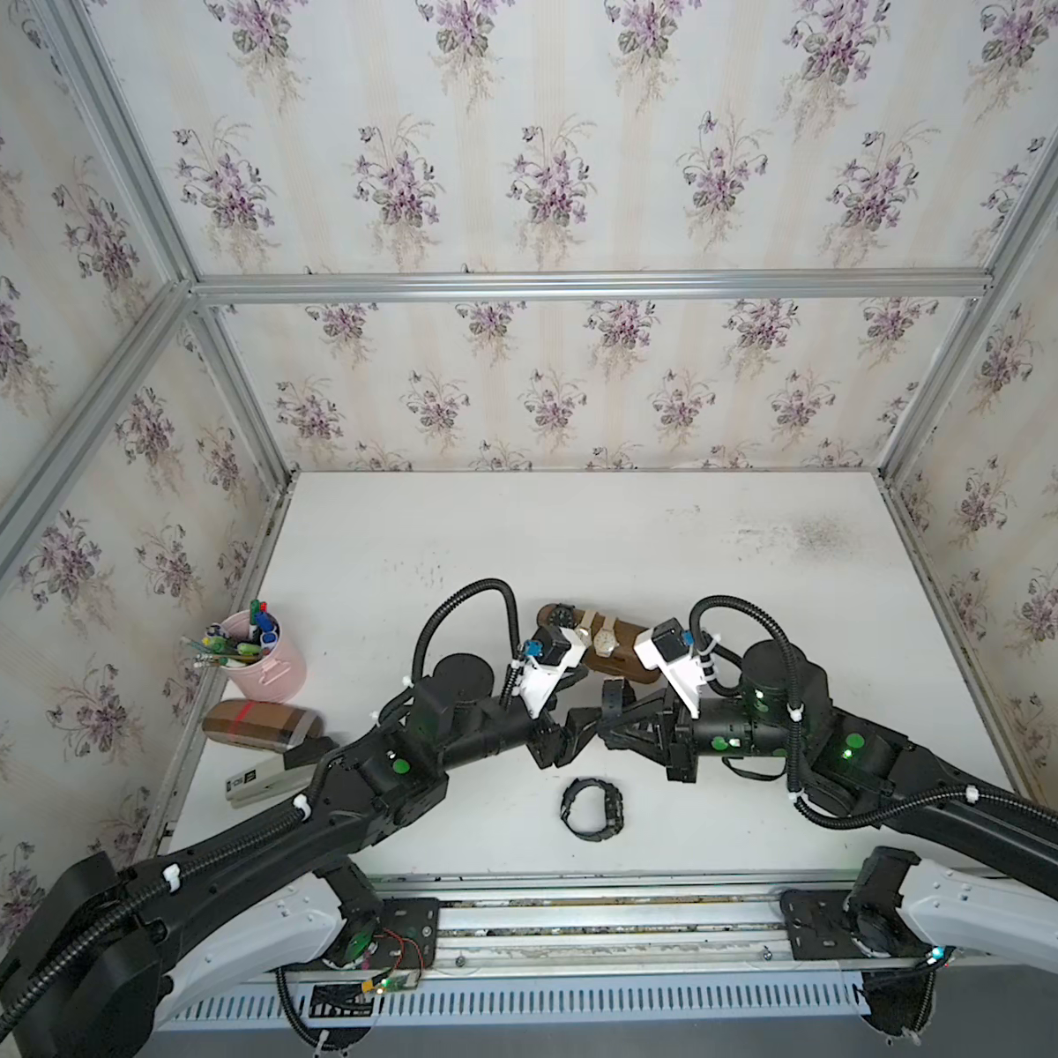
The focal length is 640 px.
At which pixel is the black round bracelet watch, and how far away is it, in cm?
(614, 821), 78.3 cm
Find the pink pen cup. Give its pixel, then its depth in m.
(250, 645), 0.841 m
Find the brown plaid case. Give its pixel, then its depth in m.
(257, 724), 0.866 m
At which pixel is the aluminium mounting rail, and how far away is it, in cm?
(702, 924), 75.7 cm
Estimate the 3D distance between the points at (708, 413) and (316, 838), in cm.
92.8
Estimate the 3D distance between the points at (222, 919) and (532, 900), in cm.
40.5
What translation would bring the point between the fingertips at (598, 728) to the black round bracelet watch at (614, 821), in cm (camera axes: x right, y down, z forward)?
2.4, 14.6, 11.0
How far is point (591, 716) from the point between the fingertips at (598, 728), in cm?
1.5
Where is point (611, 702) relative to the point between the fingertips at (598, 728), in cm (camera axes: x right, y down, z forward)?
1.4, -2.9, -0.5
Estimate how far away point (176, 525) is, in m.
0.95
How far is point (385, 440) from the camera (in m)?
1.19
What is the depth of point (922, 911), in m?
0.61
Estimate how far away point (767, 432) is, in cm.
120.7
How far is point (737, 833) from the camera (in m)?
0.81
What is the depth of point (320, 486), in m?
1.22
